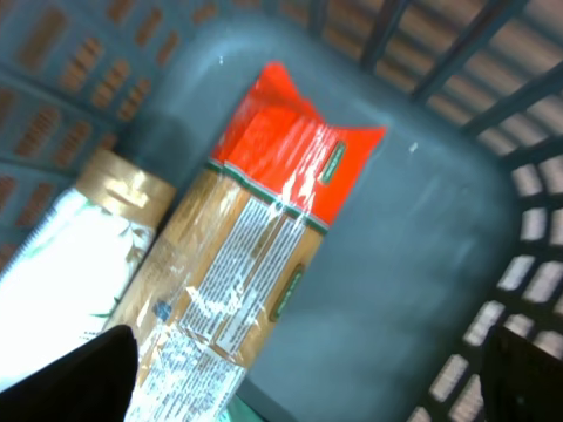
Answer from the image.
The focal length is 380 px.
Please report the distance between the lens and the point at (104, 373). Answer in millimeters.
82 mm

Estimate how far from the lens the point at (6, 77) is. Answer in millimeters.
144 mm

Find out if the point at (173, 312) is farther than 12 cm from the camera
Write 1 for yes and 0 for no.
1

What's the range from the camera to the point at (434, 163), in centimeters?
23 cm

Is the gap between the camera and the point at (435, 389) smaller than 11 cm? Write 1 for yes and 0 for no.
0

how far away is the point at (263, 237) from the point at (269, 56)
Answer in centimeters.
11 cm

